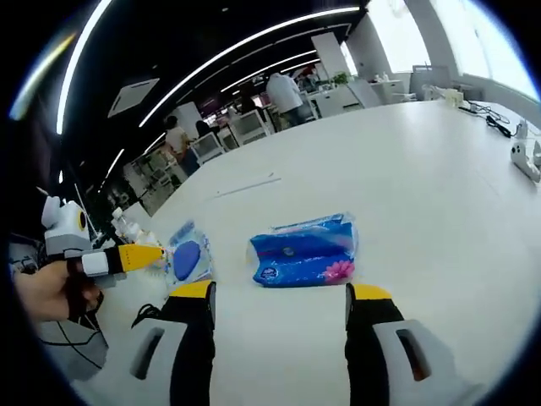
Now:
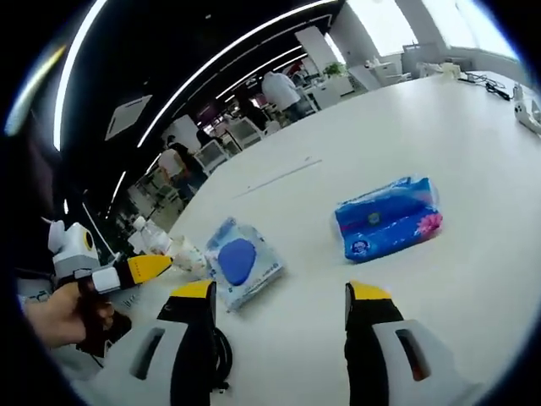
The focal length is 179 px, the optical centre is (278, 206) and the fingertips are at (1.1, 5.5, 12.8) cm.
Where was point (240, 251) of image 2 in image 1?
[189, 252]
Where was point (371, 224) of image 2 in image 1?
[286, 255]
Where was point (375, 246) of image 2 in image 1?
[282, 277]
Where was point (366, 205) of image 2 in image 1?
[280, 239]
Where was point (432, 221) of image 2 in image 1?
[342, 269]
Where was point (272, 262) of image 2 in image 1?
[206, 268]
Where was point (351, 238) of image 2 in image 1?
[265, 263]
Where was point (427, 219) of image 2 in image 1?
[339, 265]
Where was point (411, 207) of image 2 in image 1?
[328, 249]
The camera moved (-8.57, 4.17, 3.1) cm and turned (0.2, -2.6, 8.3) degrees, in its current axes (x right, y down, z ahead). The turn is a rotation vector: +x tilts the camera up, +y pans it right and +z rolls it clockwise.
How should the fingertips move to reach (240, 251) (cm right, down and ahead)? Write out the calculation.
Same point in image 1: (189, 252)
Lens distortion: too large to triangulate
Depth: about 30.9 cm
Right of the camera: about -6.9 cm
Down from the camera: about 8.1 cm
From the fingertips = (right, down, depth) - fingertips = (-6.9, 8.1, 30.9) - (1.1, 5.5, 12.8) = (-8.0, 2.6, 18.1) cm
Between the fingers? no
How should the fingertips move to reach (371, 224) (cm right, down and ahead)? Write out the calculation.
Same point in image 1: (286, 255)
Lens distortion: too large to triangulate
Depth: about 20.1 cm
Right of the camera: about 11.5 cm
Down from the camera: about 2.2 cm
From the fingertips = (right, down, depth) - fingertips = (11.5, 2.2, 20.1) - (1.1, 5.5, 12.8) = (10.4, -3.3, 7.3) cm
Between the fingers? no
